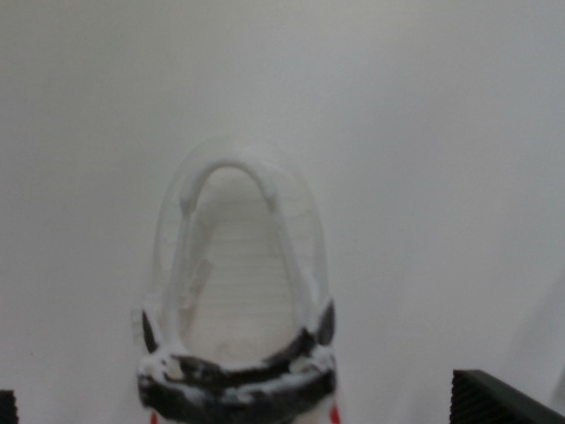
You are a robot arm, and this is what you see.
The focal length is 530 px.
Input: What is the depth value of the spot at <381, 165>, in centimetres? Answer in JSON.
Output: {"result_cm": 16.0}
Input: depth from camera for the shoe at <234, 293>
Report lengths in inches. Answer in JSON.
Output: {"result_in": 6.4}
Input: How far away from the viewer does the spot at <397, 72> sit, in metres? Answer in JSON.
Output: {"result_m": 0.160}
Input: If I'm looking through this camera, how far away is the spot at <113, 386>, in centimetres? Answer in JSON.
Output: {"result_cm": 16.3}
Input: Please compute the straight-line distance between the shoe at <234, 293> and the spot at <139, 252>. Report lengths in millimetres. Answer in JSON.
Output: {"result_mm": 32}
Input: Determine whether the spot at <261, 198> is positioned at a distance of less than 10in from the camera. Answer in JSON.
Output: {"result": true}
